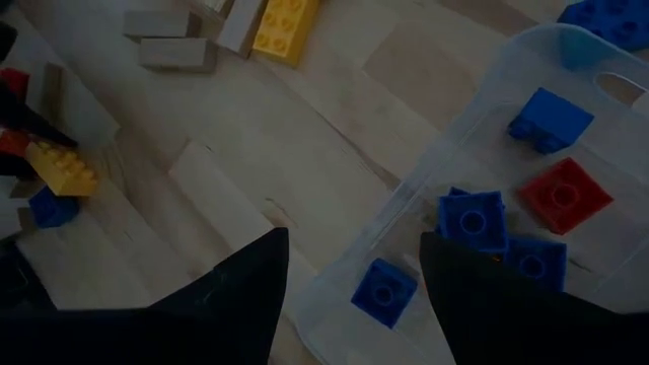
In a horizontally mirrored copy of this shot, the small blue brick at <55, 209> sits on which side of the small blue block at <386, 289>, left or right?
right
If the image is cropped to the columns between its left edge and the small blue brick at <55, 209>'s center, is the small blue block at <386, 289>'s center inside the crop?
no
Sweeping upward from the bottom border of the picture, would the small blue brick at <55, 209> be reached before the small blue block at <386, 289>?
no
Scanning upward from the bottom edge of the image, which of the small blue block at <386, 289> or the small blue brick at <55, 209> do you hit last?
the small blue brick
